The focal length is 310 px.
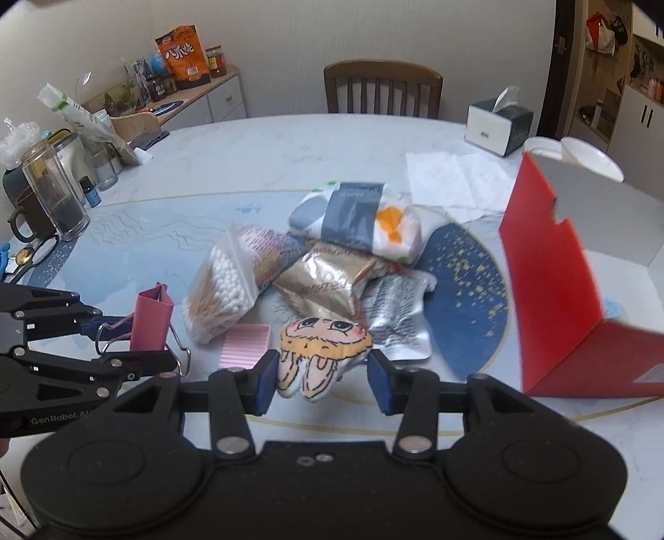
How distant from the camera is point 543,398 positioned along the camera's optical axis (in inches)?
7.68

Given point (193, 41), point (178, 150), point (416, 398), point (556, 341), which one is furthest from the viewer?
point (193, 41)

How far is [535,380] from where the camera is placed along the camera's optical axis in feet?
0.608

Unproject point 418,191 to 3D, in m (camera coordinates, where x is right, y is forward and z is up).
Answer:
(0.121, 0.378, 0.120)

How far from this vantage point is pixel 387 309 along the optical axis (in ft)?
0.796

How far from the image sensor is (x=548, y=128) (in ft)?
7.092

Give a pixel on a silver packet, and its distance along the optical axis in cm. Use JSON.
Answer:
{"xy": [395, 316], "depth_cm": 24.2}

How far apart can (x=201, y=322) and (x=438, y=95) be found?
1.103m

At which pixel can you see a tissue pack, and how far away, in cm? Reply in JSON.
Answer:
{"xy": [360, 220], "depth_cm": 25.7}

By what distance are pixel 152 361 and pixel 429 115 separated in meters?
1.182

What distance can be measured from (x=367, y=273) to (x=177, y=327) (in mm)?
181

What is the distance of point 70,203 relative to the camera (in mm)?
367

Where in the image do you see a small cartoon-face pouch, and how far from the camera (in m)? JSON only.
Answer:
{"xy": [320, 351], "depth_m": 0.137}

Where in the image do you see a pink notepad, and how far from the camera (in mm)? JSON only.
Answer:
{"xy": [245, 345], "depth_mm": 246}

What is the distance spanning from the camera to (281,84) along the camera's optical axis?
3.492 ft

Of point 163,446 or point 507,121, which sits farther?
point 507,121

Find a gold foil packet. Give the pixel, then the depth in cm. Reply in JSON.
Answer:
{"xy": [332, 278], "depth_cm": 23.7}

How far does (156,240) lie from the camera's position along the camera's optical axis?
0.356 m

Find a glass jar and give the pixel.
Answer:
[54, 195]

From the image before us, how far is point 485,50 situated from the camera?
0.811 meters

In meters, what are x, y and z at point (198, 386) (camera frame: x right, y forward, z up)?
(-0.040, 0.088, -0.032)

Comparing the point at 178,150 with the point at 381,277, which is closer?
the point at 381,277
